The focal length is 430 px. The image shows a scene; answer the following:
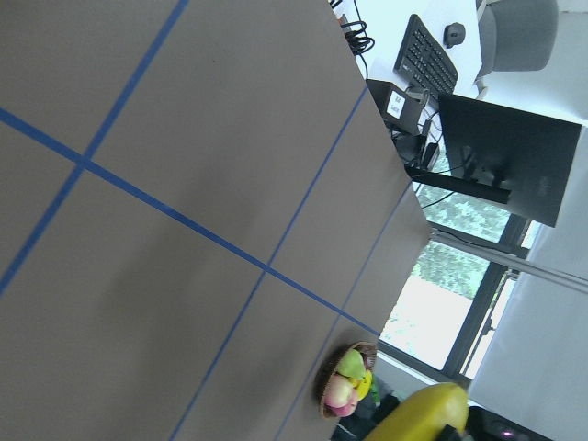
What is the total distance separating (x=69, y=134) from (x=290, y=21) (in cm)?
34.9

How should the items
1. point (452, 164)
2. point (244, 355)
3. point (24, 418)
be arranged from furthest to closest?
1. point (452, 164)
2. point (244, 355)
3. point (24, 418)

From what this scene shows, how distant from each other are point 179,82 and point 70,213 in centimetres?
19.1

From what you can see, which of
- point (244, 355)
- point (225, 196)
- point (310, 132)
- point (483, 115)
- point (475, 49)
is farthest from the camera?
point (475, 49)

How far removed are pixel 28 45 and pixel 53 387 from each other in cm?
37.1

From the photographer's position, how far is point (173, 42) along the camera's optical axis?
0.47 meters

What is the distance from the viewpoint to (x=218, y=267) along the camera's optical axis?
0.66 meters

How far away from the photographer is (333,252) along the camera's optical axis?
3.101ft

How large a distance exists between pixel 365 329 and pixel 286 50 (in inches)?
34.90

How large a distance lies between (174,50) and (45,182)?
0.651 ft

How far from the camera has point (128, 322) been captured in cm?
55.1

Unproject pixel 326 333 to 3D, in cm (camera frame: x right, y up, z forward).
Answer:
(8.1, -27.7, 105.7)

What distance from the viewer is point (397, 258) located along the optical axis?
50.82 inches

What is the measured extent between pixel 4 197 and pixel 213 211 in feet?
0.87

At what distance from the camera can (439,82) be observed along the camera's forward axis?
132.1cm

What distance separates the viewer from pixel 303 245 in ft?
2.75

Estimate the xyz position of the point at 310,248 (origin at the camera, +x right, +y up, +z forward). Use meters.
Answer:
(0.034, -0.053, 0.862)

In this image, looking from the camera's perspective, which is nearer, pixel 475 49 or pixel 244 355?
pixel 244 355

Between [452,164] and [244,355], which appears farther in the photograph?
[452,164]

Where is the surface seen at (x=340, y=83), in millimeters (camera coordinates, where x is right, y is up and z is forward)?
(81, 245, 750)

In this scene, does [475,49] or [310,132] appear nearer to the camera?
[310,132]

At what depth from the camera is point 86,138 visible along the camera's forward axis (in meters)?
0.43

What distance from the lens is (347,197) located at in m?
0.91
